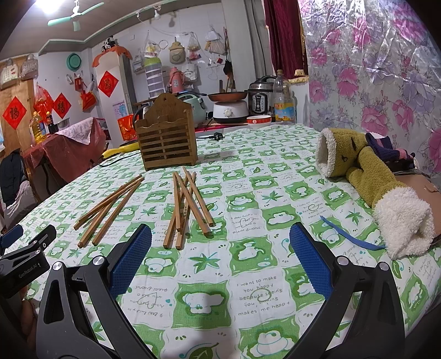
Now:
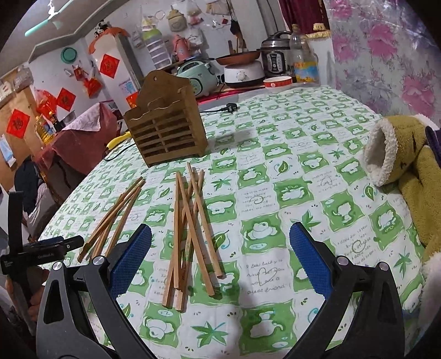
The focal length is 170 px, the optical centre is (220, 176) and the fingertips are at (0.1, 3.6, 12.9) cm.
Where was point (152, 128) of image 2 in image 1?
[157, 137]
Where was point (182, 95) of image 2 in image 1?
[186, 114]
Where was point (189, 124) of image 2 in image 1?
[188, 137]
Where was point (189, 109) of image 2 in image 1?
[189, 127]
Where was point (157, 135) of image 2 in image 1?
[160, 143]
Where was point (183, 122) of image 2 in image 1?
[184, 135]
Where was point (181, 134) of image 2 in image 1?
[180, 145]
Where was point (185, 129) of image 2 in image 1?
[184, 142]
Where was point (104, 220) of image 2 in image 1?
[104, 200]
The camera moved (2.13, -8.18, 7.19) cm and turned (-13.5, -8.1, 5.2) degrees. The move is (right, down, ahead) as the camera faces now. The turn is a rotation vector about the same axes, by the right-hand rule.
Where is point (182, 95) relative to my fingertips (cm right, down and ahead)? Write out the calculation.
Same point in image 1: (186, 114)
Lens distortion: too large to triangulate
Estimated depth ~ 26.6 cm
Right of the camera ~ -6.7 cm
Down from the camera ~ -14.1 cm
Offset = (right, down, depth) - fingertips = (-6.7, -14.1, 26.6) - (0.1, 3.6, 12.9) = (-6.8, -17.7, 13.7) cm
If I closed now, would that point be between the fingertips? no
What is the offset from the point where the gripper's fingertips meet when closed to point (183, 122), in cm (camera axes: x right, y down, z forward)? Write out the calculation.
Same point in image 1: (184, 135)
Lens distortion: too large to triangulate
Estimated depth ~ 29.7 cm
Right of the camera ~ -6.8 cm
Down from the camera ~ -10.0 cm
Offset = (right, down, depth) - fingertips = (-6.8, -10.0, 29.7) - (0.1, 3.6, 12.9) = (-6.9, -13.6, 16.8) cm
If I closed now, would that point be between the fingertips? no
